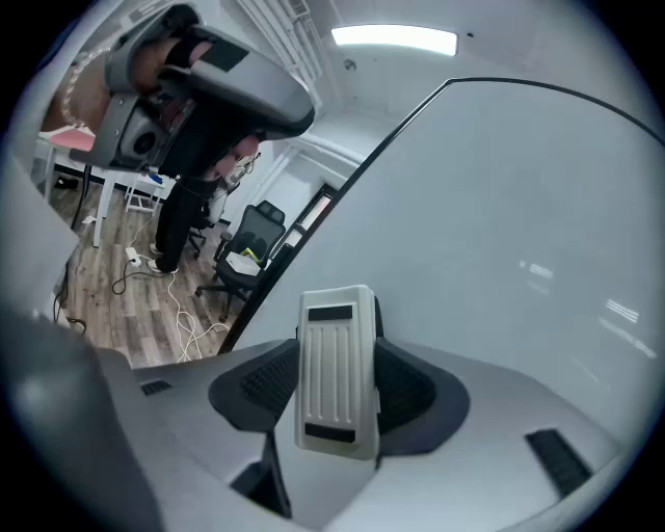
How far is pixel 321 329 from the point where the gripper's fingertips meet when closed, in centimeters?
1.5

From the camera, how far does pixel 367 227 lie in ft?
0.66

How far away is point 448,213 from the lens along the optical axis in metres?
0.14

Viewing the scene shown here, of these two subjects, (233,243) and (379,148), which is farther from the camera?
(233,243)

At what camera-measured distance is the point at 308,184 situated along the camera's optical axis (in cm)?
229.4

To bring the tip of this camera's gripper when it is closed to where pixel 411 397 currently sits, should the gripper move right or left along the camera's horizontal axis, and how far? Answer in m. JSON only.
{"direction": "right", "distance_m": 0.040}

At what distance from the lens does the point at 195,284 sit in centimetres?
123.3

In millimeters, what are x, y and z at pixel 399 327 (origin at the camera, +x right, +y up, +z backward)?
(56, -55, -130)

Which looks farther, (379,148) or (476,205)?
(379,148)

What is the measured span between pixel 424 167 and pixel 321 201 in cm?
247.8

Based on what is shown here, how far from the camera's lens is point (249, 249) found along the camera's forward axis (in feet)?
4.91

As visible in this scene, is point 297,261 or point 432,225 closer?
point 432,225

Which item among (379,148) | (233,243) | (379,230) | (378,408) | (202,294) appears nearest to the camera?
(378,408)

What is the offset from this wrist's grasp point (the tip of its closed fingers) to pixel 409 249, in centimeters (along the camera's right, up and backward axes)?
(8.2, 6.9, -4.6)

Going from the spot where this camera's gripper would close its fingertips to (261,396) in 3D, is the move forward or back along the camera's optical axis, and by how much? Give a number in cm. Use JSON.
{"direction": "back", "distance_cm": 5.3}

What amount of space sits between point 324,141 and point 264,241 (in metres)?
1.44

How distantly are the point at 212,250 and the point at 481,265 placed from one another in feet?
7.89

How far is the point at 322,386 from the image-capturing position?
8.2 centimetres

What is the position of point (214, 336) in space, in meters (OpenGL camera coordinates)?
(-0.958, -0.558, -1.005)

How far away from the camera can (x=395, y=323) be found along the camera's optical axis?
134 millimetres

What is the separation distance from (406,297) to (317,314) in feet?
0.28

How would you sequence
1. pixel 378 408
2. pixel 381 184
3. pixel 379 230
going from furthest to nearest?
pixel 381 184, pixel 379 230, pixel 378 408

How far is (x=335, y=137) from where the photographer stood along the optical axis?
6.691ft

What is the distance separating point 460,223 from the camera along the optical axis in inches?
4.94

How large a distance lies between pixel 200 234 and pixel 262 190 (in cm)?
121.5

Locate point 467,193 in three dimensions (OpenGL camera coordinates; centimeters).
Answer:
(13.7, 7.5, -12.9)

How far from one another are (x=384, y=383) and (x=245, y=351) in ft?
0.25
